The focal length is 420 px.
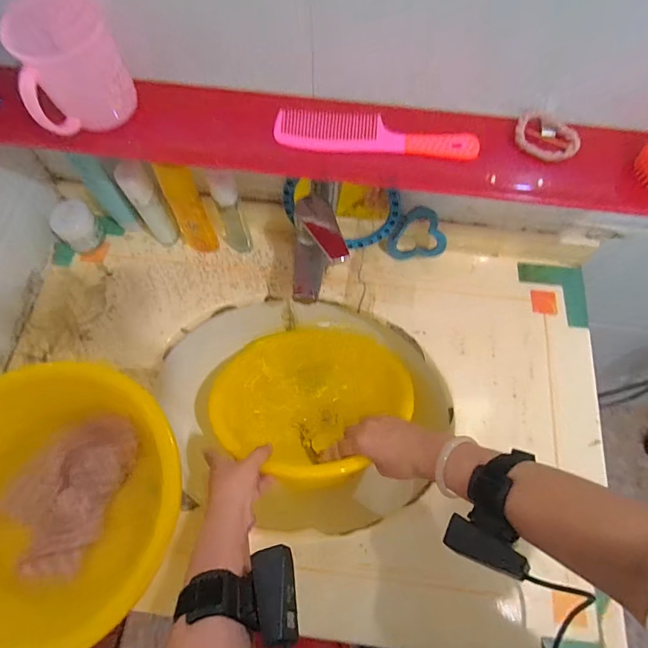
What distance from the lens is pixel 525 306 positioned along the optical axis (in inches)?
24.09

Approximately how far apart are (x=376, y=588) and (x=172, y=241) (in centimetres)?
54.0

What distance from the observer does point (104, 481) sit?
49.8cm

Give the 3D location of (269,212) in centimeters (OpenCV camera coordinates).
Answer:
(-8.3, -16.9, 63.6)

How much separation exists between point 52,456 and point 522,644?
575mm

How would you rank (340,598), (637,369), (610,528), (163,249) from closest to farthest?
(610,528) → (340,598) → (163,249) → (637,369)

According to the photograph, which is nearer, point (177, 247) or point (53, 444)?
point (53, 444)

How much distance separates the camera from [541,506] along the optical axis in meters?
0.333

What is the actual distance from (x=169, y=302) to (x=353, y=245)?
0.929 feet

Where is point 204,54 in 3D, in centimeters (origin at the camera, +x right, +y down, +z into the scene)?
(-12.2, -27.5, 42.8)

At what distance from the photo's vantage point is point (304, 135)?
421 mm

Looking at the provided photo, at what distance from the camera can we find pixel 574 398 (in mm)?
562

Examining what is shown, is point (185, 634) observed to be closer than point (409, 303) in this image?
Yes

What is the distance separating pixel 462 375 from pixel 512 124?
311 millimetres

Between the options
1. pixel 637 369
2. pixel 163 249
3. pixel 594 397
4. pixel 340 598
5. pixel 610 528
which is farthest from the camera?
pixel 637 369

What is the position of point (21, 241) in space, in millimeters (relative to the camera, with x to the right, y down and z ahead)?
(-423, -115, 585)

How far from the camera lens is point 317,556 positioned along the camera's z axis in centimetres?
48.5

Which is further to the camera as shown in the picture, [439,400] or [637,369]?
[637,369]

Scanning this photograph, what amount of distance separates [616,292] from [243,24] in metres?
0.887

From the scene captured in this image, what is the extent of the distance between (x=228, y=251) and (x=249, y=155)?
246 millimetres

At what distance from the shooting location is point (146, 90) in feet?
1.419

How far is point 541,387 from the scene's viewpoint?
22.28 inches

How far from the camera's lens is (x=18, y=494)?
1.573 ft
